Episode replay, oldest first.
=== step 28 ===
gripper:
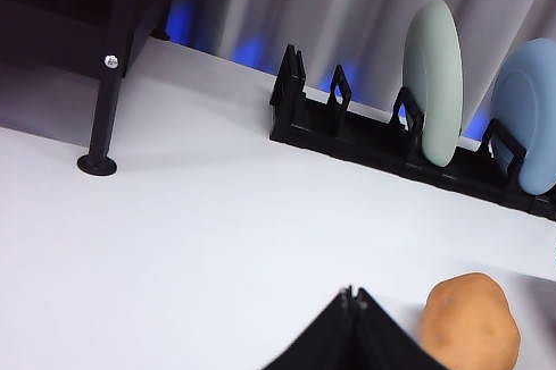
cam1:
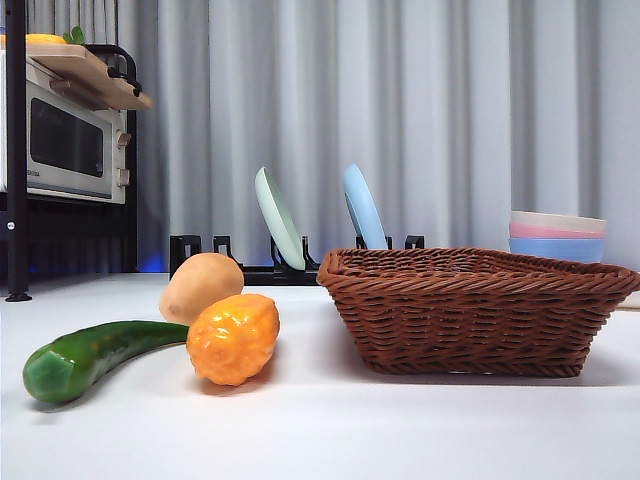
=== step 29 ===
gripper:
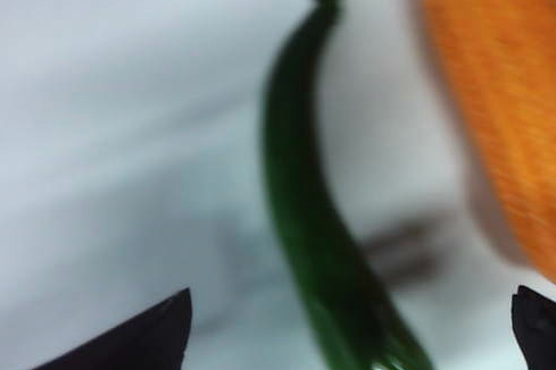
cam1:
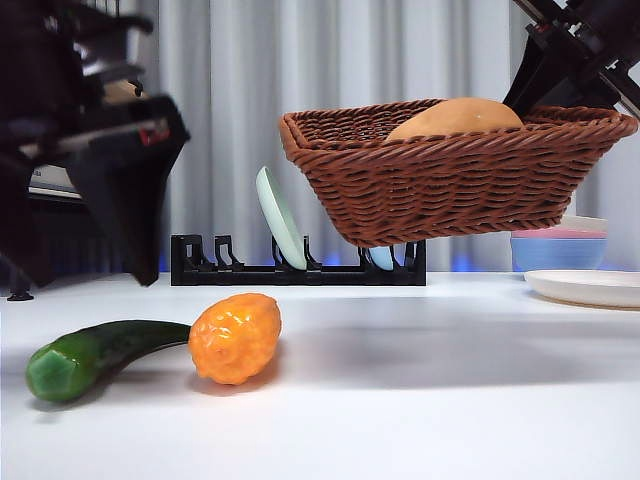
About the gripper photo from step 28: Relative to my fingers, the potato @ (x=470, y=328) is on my right.
